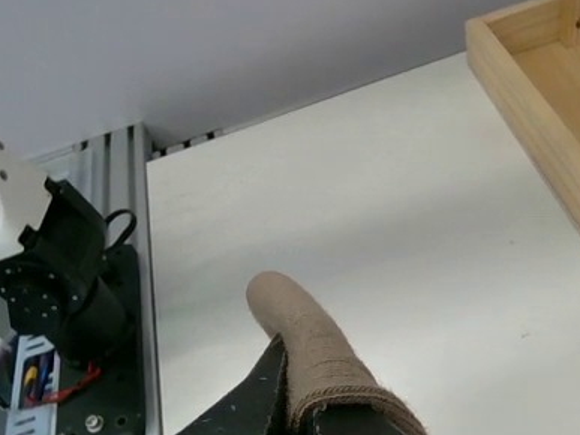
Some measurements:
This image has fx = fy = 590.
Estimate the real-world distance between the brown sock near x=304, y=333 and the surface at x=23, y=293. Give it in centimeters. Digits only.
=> 33
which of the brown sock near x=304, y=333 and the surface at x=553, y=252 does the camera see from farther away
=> surface at x=553, y=252
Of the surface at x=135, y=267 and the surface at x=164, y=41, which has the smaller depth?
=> surface at x=135, y=267
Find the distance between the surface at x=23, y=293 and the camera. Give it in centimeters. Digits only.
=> 40
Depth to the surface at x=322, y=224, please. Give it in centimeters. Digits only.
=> 53
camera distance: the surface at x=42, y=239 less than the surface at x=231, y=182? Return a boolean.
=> true
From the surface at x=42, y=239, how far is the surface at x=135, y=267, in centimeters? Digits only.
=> 16
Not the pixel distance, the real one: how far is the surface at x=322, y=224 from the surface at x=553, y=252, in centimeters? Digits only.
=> 19
